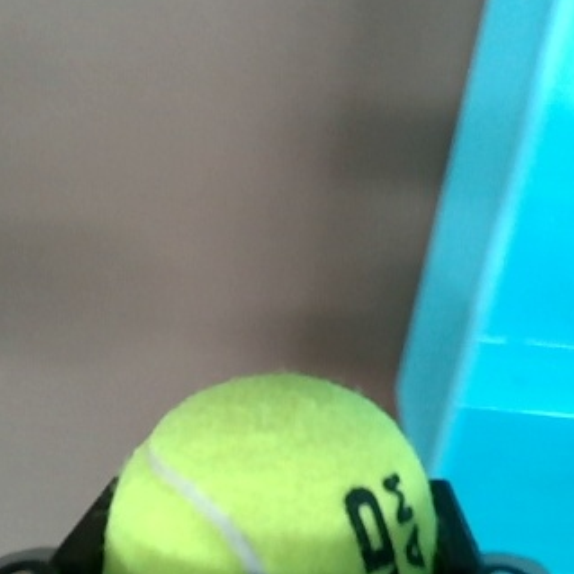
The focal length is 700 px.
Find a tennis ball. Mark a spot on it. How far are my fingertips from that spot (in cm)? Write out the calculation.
Where the fingertips would meet: pixel (286, 510), depth ≈ 16.4 cm
Tennis ball: pixel (269, 540), depth ≈ 11.4 cm
Forward = object depth - fingertip depth = 11.4 - 16.4 = -5.0 cm
Right of the fingertips ≈ 0.0 cm
Down from the fingertips ≈ -1.3 cm
Total distance = √(forward² + right² + down²) = √((-5.0)² + 0.0² + (-1.3)²) = 5.2 cm
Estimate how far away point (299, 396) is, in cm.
13.5
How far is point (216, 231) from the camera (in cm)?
30.6
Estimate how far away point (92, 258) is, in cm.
30.7
